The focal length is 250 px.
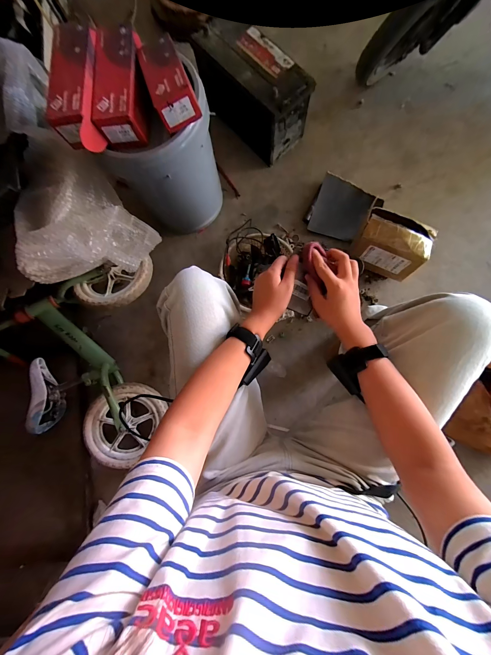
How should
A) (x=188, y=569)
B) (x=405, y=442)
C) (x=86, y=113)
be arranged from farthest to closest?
(x=86, y=113), (x=405, y=442), (x=188, y=569)

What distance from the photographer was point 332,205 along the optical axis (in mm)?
888

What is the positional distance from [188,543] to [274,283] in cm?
33.5

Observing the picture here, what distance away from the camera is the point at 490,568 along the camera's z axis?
20.5cm

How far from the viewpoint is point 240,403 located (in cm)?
43.2

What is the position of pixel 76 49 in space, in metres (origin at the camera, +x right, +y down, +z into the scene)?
(-0.356, -0.586, 0.533)

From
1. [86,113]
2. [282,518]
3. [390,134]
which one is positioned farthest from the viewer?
[390,134]

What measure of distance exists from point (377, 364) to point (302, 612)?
0.296 m

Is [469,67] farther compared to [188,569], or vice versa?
[469,67]

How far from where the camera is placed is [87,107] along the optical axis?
51.7cm

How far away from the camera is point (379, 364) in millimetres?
378

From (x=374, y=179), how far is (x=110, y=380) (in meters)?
1.134

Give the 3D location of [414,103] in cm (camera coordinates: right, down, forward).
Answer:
(63.0, -83.6, 94.4)

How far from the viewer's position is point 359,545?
19.3 cm

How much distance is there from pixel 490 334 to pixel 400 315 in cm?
11.6

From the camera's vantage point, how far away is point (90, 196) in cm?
65.3

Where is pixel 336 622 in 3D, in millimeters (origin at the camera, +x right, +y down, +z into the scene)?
(60, 194, 166)

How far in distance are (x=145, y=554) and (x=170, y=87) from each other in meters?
0.725

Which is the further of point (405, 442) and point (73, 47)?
point (73, 47)

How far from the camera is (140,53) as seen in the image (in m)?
0.549

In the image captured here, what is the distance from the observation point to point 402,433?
34.0cm

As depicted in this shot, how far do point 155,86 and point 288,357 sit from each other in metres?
0.757

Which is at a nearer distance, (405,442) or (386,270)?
(405,442)
